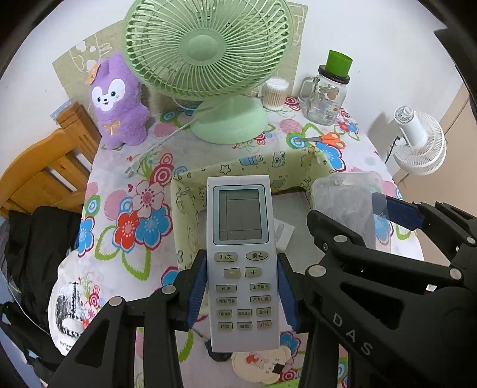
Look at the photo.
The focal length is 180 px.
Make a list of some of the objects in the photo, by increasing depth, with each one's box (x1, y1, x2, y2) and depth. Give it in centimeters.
1. clear plastic container: [312, 172, 392, 252], 12.3 cm
2. purple plush toy: [91, 52, 149, 149], 28.4 cm
3. glass mason jar mug: [299, 65, 350, 126], 30.6 cm
4. cotton swab container: [263, 77, 289, 111], 34.5 cm
5. orange scissors: [300, 132, 346, 150], 36.5 cm

